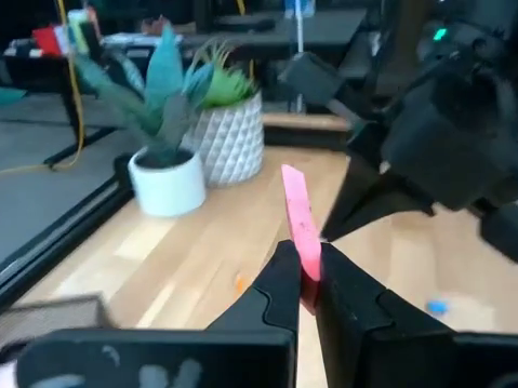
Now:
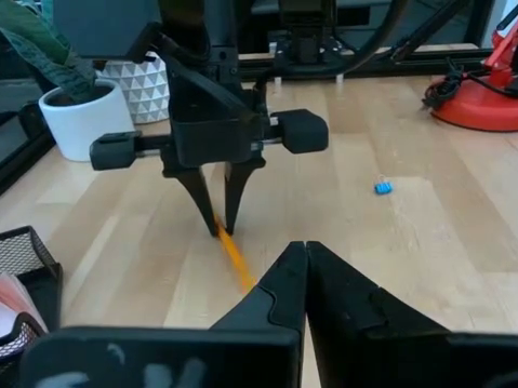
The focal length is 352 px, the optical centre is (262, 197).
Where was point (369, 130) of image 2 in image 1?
[435, 229]
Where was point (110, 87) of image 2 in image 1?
[191, 153]
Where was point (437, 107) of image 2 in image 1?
hidden
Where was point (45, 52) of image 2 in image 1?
[141, 124]
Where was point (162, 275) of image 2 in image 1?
hidden
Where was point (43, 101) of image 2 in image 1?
[133, 160]
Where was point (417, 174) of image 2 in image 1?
[479, 295]
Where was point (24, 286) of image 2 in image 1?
hidden
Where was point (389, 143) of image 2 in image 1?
[455, 249]
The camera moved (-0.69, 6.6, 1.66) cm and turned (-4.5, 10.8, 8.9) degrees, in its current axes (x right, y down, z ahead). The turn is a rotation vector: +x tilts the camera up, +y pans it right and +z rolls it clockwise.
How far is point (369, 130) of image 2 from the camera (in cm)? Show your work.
Same point in image 1: (435, 229)
Lens distortion: small
Corrected for the turn = (435, 229) rotated by (4.5, -10.8, -8.9) degrees = (359, 180)
Shift in y = 180 - 130 = 50 px
Pixels from centre = 180 - 197 = -17 px
Depth = (focal length * move down - pixels from centre * move ahead) / shift = (352 * 6.6 - (-17) * 1.66) / 50 = (2323.2 - (-28.22)) / 50 = 2351.42 / 50 = 47.0 cm
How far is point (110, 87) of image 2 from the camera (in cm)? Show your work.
Same point in image 1: (191, 153)
Lens distortion: small
Corrected for the turn = (191, 153) rotated by (4.5, -10.8, -8.9) degrees = (108, 139)
Shift in y = 139 - 87 = 52 px
Pixels from centre = 139 - 197 = -58 px
Depth = (focal length * move down - pixels from centre * move ahead) / shift = (352 * 6.6 - (-58) * 1.66) / 52 = (2323.2 - (-96.28)) / 52 = 2419.48 / 52 = 46.5 cm
